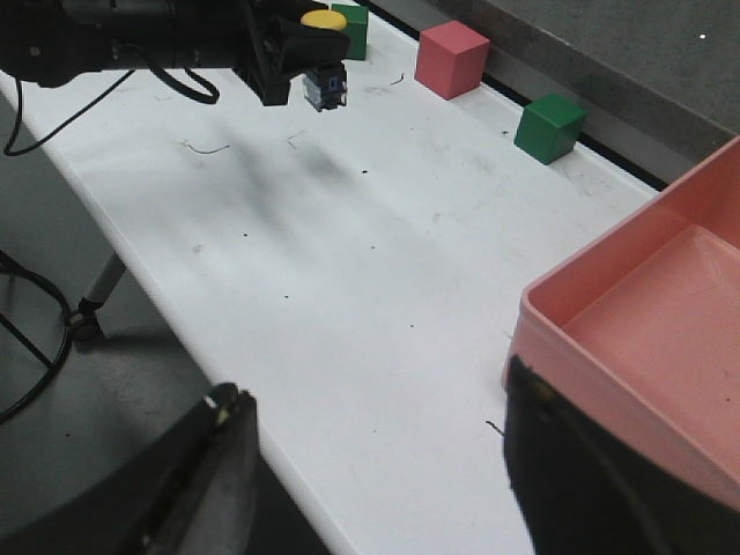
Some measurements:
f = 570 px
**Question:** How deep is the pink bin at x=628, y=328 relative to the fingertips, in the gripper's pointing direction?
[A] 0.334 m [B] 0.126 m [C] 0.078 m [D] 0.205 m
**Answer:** A

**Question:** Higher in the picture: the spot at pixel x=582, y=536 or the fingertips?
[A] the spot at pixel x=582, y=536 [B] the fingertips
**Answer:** B

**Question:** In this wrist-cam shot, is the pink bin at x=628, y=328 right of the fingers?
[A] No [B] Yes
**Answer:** B

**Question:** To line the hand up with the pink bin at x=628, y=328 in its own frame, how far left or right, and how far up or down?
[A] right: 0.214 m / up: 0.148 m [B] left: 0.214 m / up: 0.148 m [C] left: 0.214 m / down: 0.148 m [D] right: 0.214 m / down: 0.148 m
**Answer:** D

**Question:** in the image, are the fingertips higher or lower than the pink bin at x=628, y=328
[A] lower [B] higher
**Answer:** A

